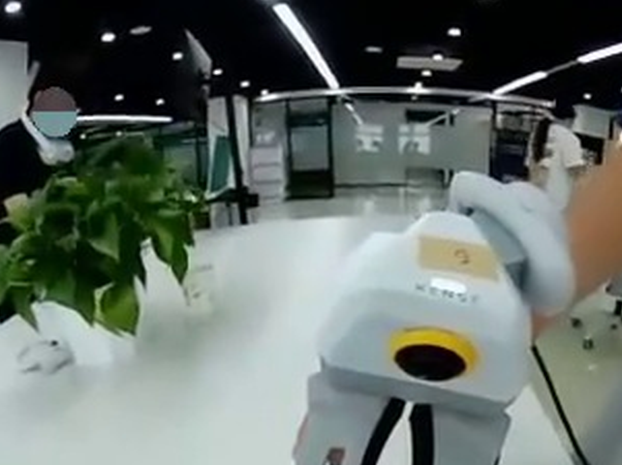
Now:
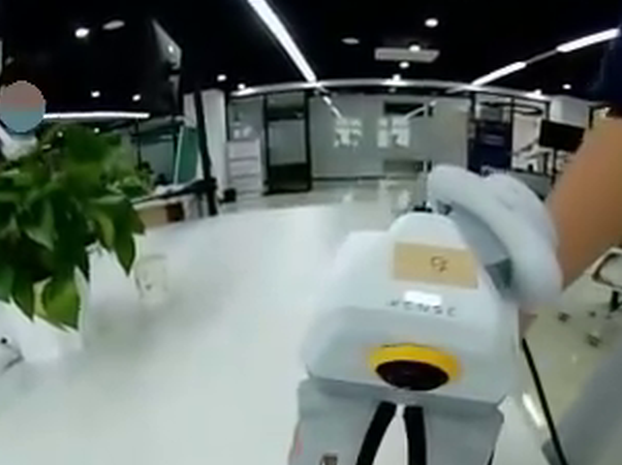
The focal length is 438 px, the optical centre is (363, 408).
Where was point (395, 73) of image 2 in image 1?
[417, 81]
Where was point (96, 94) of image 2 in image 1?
[119, 97]
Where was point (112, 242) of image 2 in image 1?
[170, 254]
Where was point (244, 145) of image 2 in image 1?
[267, 151]
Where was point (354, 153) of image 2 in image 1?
[376, 160]
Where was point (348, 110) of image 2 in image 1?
[370, 117]
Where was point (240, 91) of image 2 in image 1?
[263, 97]
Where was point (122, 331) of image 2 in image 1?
[170, 338]
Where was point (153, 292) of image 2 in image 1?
[200, 301]
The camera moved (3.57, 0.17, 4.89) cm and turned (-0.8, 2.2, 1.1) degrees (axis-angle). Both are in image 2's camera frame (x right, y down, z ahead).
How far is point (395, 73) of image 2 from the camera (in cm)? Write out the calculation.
Match in image 1: (417, 81)
Lens distortion: too large to triangulate
Estimated depth ~ 486.3 cm
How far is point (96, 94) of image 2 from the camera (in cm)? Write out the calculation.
Match in image 1: (119, 97)
Lens distortion: too large to triangulate
Estimated depth ~ 372.6 cm
